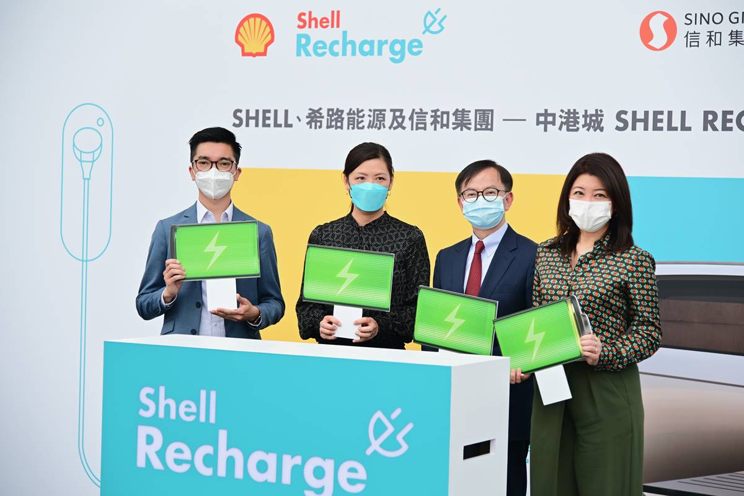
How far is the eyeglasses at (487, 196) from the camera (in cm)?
581.0
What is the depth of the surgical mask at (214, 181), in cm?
598.0
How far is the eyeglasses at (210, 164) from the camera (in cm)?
601.0
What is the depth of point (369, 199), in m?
5.877
